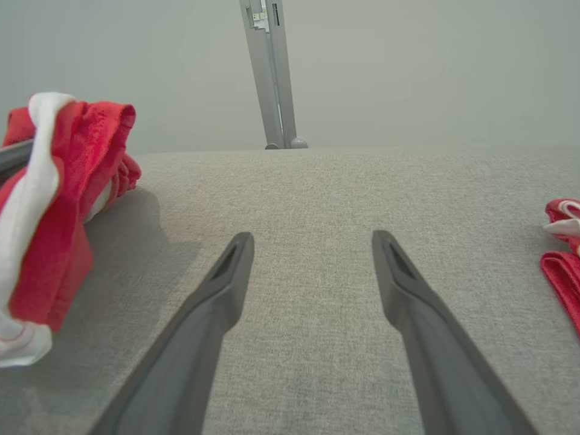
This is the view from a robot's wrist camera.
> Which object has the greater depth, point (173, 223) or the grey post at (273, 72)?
the grey post at (273, 72)
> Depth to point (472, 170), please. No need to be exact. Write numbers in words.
twenty-eight centimetres
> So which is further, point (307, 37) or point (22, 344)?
point (307, 37)
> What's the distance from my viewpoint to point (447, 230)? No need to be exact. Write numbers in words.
twenty-two centimetres
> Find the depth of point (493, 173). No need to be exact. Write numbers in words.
twenty-seven centimetres
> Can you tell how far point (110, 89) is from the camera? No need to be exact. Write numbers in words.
sixty-three centimetres
